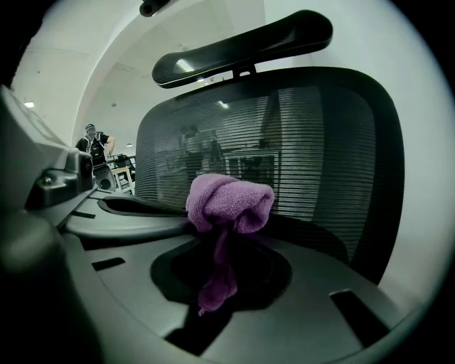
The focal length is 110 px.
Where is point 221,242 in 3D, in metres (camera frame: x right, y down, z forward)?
(-0.002, 0.060, 0.093)

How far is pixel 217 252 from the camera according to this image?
9.2 cm

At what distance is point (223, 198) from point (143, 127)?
0.299m

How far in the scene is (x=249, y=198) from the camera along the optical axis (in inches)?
3.26

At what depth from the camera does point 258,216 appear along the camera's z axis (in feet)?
0.299

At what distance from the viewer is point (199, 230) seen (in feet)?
0.291

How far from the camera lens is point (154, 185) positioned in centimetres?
18.7

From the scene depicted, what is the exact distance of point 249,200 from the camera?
8.3 cm

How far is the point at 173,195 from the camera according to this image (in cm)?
16.7

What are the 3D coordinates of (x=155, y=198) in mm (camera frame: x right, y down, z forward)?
(-131, 37, 183)

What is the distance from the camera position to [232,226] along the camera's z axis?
0.094m

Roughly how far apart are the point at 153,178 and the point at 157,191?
30 millimetres

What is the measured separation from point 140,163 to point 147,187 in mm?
70
